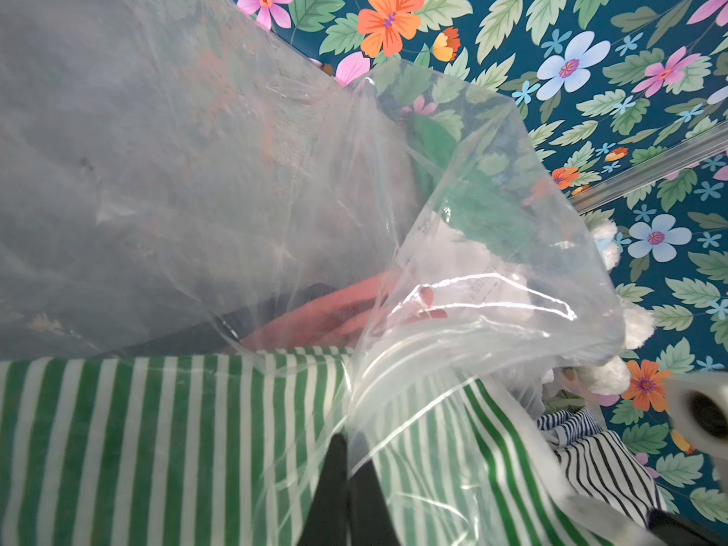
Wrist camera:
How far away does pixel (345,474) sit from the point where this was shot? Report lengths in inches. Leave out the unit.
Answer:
3.0
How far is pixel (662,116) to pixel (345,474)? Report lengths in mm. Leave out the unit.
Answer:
732
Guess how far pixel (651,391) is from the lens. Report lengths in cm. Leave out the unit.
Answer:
59.3
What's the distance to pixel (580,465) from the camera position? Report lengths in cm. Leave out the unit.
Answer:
32.8
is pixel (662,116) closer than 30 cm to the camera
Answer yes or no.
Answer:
no
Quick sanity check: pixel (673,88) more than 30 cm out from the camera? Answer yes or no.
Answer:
yes
